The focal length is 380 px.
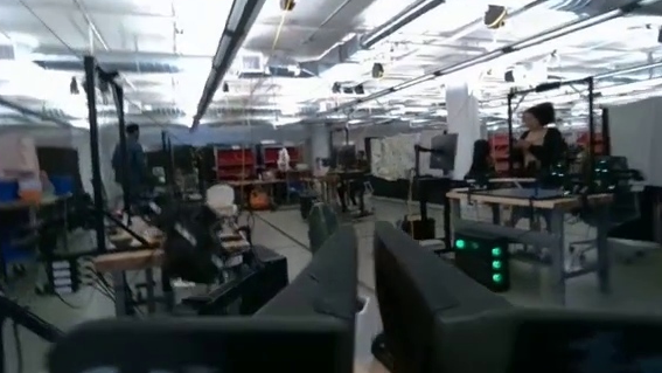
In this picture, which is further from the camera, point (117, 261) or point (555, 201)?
point (555, 201)

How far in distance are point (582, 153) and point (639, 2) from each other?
1878mm

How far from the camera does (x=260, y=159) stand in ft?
17.931

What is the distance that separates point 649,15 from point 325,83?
391.8 cm

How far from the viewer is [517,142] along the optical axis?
395.2 cm

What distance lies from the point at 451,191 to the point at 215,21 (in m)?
3.345

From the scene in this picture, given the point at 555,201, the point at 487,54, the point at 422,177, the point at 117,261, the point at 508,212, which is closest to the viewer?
the point at 117,261

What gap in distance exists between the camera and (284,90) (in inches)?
219.43

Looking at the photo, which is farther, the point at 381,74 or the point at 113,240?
the point at 381,74

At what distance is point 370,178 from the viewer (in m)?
5.611

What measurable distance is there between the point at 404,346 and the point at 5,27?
19.133 feet

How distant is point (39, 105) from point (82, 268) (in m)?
3.697

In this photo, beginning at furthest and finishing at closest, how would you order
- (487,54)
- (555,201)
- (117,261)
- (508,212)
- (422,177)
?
(487,54) > (422,177) > (508,212) > (555,201) > (117,261)

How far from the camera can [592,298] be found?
3.219 metres

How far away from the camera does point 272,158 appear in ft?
18.065

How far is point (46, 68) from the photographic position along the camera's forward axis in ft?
14.756

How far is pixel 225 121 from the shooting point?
546.3 centimetres

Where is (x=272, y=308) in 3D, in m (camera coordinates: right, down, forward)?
(-0.009, 0.019, 0.060)

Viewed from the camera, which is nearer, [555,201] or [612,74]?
[555,201]

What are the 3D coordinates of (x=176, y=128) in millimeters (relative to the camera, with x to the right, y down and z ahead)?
(-2209, -837, 5318)

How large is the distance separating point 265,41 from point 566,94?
12.199ft

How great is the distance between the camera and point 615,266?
3926mm

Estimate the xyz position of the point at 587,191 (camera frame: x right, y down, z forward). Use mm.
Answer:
(2258, 39, 3391)
